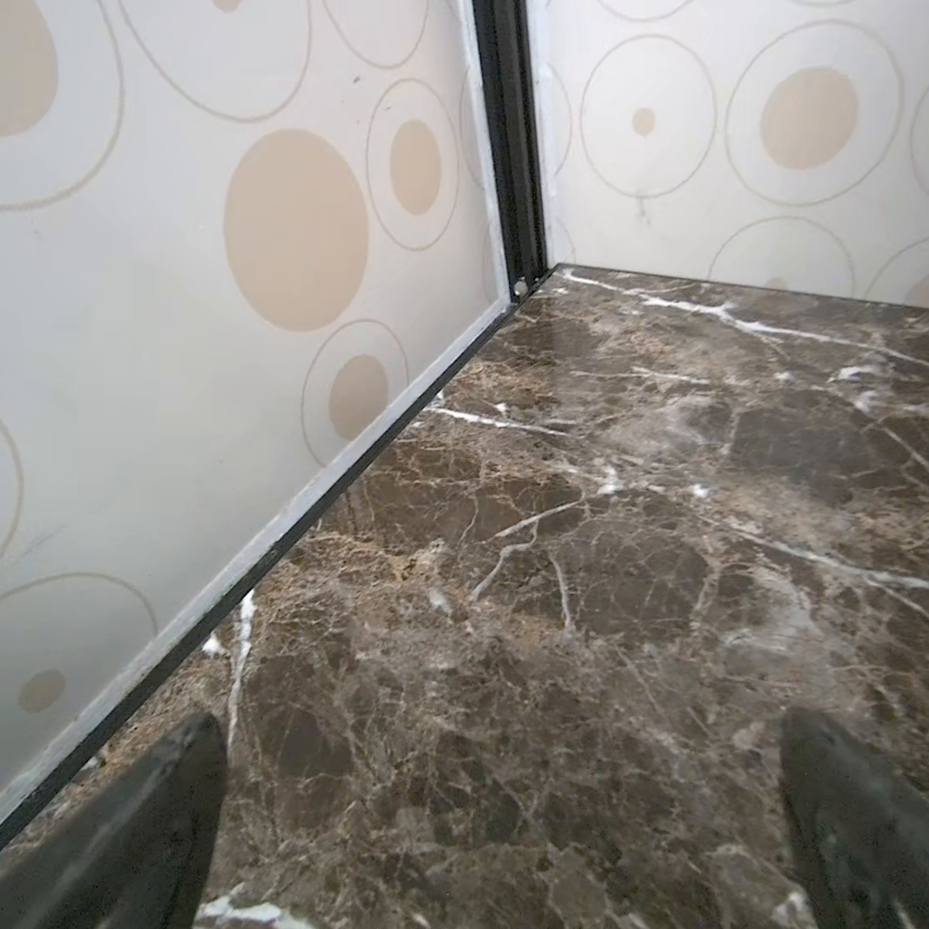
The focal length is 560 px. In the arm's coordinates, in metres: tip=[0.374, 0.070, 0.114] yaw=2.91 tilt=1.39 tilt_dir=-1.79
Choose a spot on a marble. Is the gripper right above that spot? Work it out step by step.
Marble: pixel (674, 527)
Spot straight below the gripper: below the image
Gap right in the image ≈ 0.071 m
Gap up in the image ≈ 0.134 m
Image right, in the arm's axes = (cos(yaw), sin(yaw)) = (cos(2.91), sin(2.91)) = (-0.973, 0.230)
Image up, in the arm's axes = (-sin(yaw), cos(yaw)) = (-0.230, -0.973)
Move = gap right * image right + gap up * image up = 0.071 * (-0.973, 0.230) + 0.134 * (-0.230, -0.973) = (-0.100, -0.114) m
Target = tip + move = (0.374, 0.070) + (-0.100, -0.114) = (0.274, -0.044) m
Length of the move = sqrt((-0.100)^2 + (-0.114)^2) = 0.152 m
Lined up (within 0.02 m)? 0.152 >= 0.02, so no
